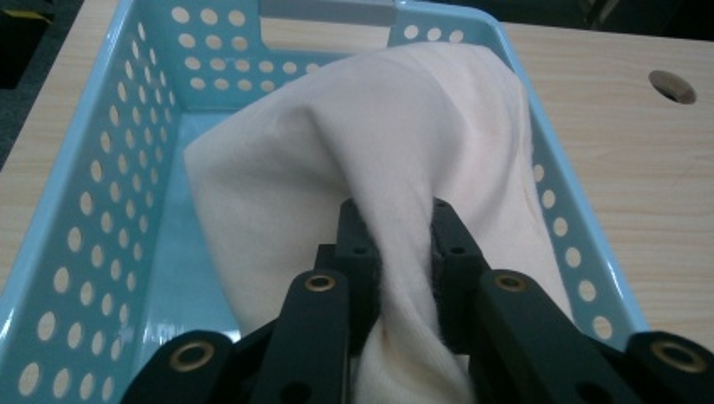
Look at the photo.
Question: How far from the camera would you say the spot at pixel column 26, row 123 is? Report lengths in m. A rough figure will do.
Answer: 0.23

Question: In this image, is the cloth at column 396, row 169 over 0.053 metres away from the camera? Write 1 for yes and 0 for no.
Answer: 1

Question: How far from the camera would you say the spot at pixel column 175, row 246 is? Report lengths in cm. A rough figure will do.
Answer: 20

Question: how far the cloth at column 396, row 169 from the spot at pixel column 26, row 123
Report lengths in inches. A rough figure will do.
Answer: 10

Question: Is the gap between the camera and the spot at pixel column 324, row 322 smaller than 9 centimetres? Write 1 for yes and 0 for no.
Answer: 1

